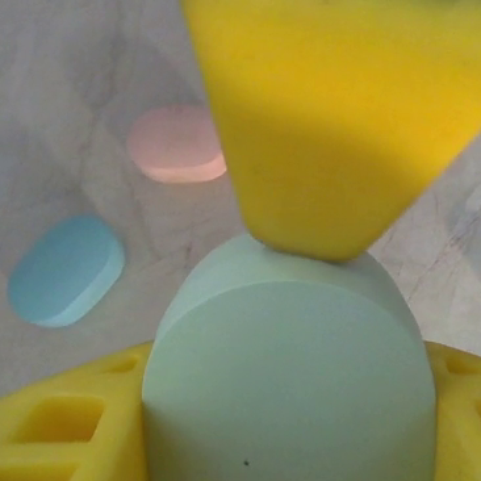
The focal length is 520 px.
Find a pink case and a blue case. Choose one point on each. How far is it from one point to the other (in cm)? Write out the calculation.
Pink case: pixel (179, 143), depth ≈ 27.9 cm
Blue case: pixel (66, 268), depth ≈ 25.4 cm
Difference across the image ≈ 8.1 cm
Depth difference = 27.9 - 25.4 = 2.5 cm
Straight-line distance = √(difference across the image² + depth difference²) = √(8.1² + 2.5²) = 8.5 cm
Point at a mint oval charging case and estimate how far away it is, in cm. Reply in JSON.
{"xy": [281, 367], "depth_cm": 6.4}
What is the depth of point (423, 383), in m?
0.065
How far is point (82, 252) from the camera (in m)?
0.258
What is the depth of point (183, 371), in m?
0.065
